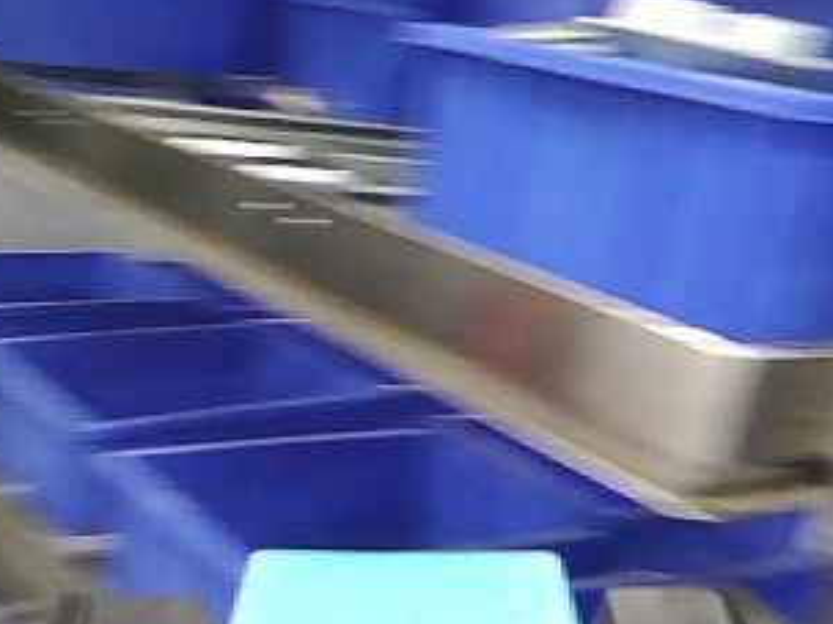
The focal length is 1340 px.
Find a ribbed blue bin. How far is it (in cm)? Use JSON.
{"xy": [749, 210], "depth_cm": 78.4}
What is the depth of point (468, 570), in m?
0.12
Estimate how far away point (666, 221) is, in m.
0.82
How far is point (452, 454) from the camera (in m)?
1.60
